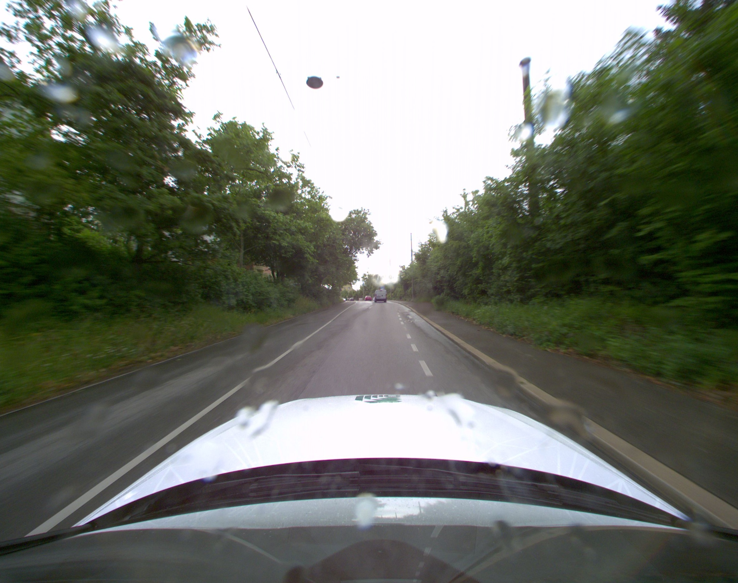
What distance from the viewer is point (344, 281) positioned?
2632 inches

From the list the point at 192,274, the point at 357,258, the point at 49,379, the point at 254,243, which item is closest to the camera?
the point at 49,379

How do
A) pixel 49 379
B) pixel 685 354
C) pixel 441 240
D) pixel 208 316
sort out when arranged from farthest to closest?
pixel 441 240 > pixel 208 316 > pixel 49 379 > pixel 685 354

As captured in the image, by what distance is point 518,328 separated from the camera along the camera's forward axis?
25.9ft

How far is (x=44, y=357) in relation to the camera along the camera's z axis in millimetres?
5493

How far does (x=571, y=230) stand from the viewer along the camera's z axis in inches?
251

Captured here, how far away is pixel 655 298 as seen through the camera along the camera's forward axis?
18.2 feet

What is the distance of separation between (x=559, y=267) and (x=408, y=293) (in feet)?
119

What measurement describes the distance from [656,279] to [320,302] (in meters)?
29.5

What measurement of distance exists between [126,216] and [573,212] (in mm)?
10534

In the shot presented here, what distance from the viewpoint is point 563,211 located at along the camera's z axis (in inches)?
250

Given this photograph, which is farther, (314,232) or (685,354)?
(314,232)

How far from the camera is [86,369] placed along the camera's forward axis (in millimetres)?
5843

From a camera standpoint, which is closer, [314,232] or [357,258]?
[314,232]

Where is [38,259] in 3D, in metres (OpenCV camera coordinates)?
(-7.77, -0.69, 6.39)

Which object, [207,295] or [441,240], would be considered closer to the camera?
[207,295]

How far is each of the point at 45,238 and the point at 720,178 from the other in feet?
44.0

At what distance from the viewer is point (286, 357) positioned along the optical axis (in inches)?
271

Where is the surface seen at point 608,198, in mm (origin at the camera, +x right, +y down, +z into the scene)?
(4178, -1604, 4916)

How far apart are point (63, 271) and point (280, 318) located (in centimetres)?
1075

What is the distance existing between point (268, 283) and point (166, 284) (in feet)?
29.6

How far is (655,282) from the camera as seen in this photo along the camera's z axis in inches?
215

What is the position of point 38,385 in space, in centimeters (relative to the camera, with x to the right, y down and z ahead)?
(-597, 169, 491)
